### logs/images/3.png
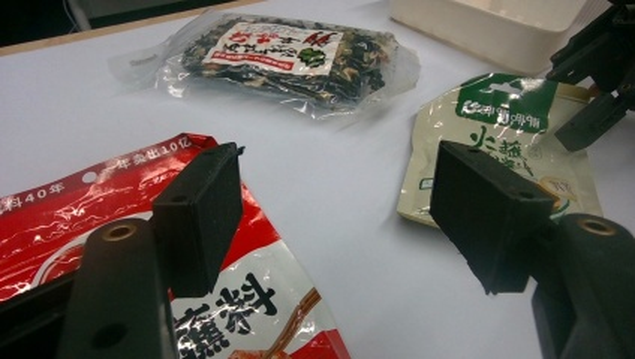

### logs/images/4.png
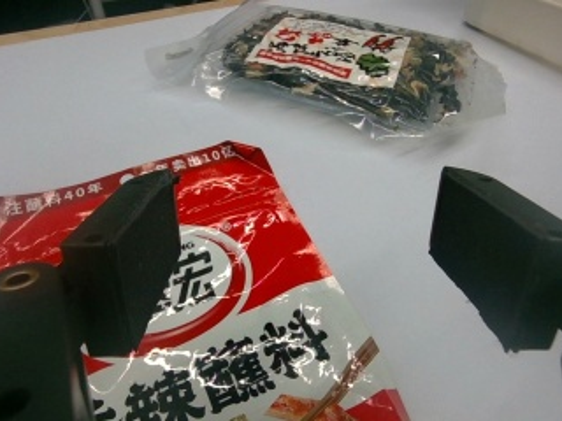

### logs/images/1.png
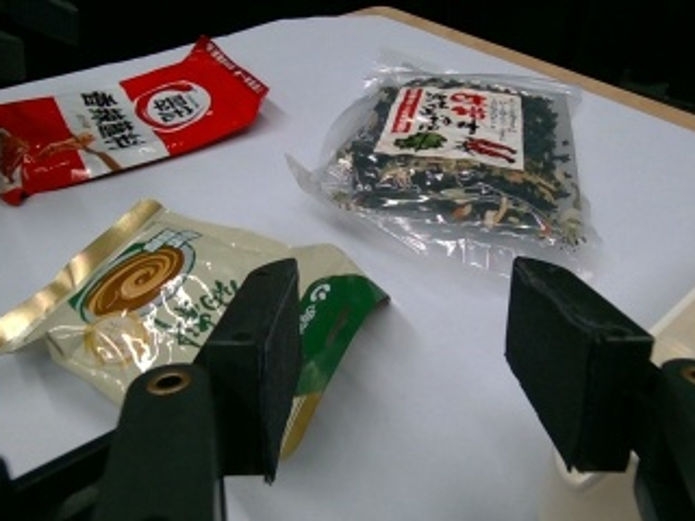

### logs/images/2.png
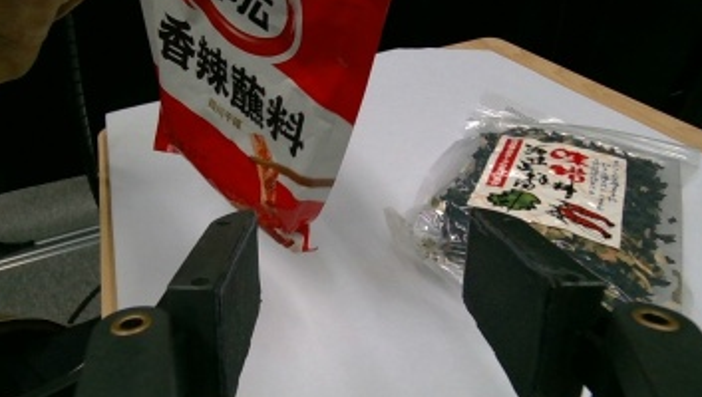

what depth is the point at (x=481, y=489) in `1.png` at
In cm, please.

18.6 centimeters.

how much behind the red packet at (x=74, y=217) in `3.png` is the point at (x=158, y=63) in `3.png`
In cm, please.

13.4 centimeters.

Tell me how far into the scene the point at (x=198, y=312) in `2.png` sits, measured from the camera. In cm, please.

6.8 centimeters.

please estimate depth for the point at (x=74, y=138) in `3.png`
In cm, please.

24.5 centimeters.

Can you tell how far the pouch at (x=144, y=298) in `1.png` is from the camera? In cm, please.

24.0 centimeters.

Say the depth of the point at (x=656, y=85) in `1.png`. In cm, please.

190.5 centimeters.

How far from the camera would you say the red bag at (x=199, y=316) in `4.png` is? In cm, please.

17.2 centimeters.

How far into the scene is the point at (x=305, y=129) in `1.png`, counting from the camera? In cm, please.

39.6 centimeters.

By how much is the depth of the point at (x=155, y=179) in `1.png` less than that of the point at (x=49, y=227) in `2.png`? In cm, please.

94.7 centimeters.

